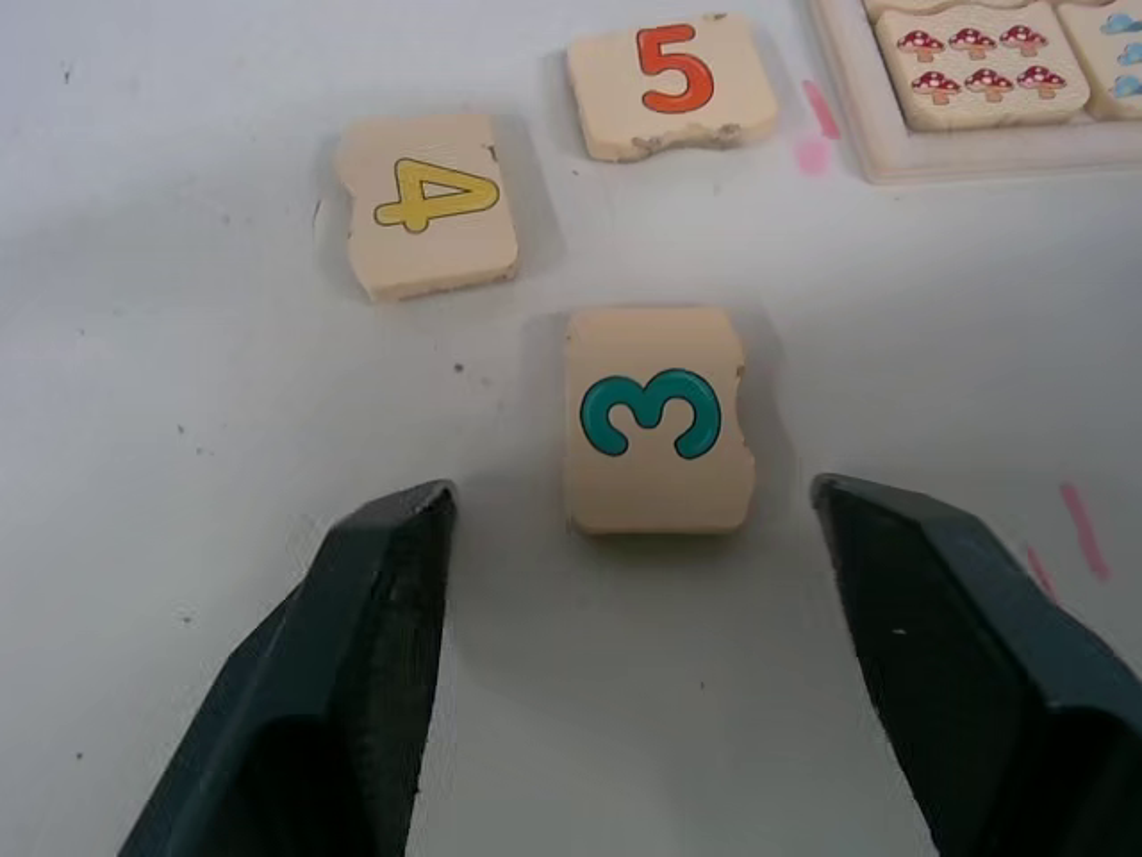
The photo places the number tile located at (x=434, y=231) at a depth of 12.0 cm.
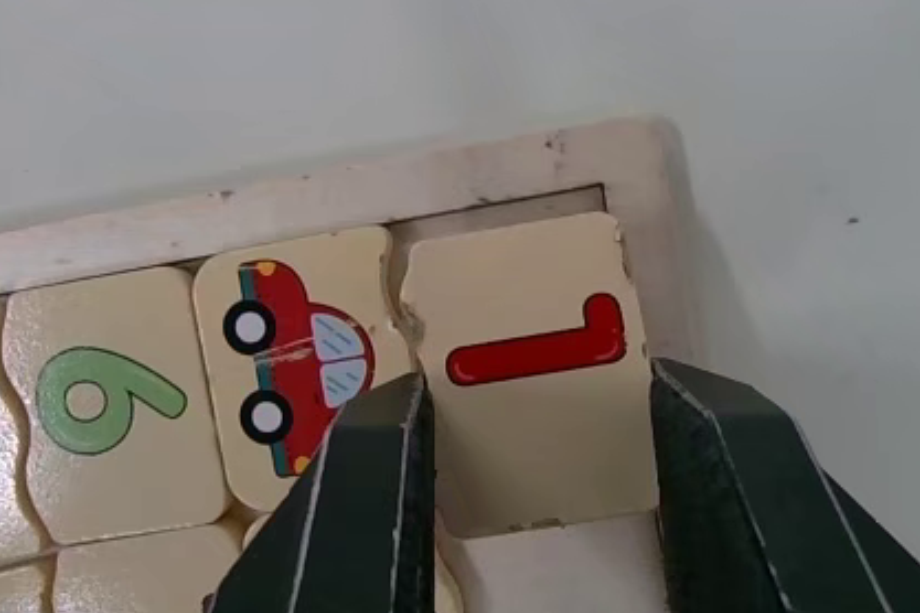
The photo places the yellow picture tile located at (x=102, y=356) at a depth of 11.5 cm.
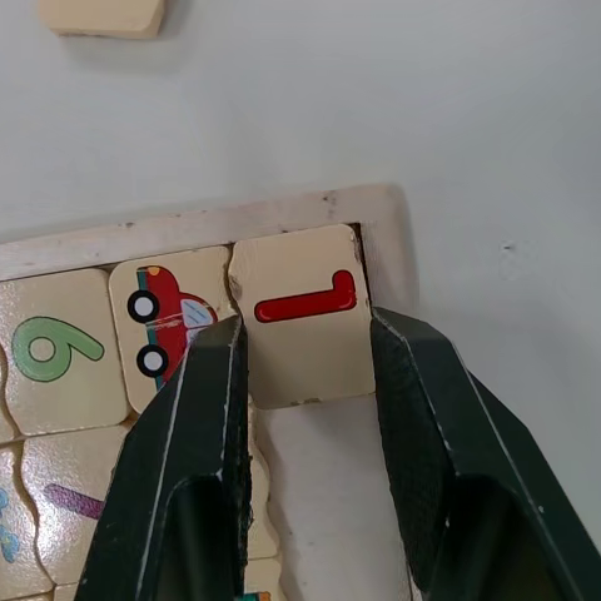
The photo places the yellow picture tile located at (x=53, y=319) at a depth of 10.7 cm.
